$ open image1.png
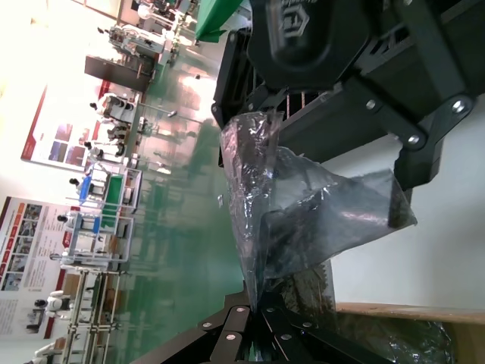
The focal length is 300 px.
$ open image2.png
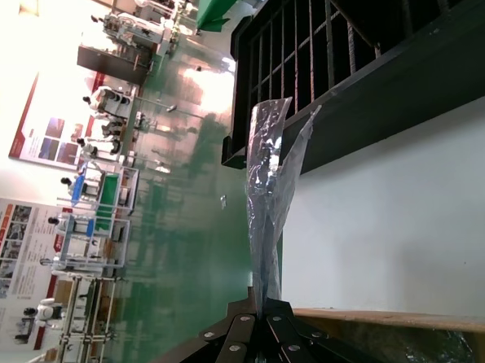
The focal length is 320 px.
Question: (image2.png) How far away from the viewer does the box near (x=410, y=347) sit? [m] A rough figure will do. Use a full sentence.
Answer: The range from the camera to the box near (x=410, y=347) is 0.4 meters.

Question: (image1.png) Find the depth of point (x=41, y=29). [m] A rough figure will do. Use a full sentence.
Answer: The depth at point (x=41, y=29) is 6.5 meters.

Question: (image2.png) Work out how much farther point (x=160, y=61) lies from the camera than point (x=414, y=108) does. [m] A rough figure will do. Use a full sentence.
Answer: The offset in depth of point (x=160, y=61) relative to point (x=414, y=108) is 6.2 meters.

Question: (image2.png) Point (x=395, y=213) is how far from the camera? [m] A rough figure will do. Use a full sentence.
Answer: The distance between the lens and point (x=395, y=213) is 0.5 meters.

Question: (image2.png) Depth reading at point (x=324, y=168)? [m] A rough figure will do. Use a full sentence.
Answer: From where the picture was taken, point (x=324, y=168) is about 0.6 meters away.

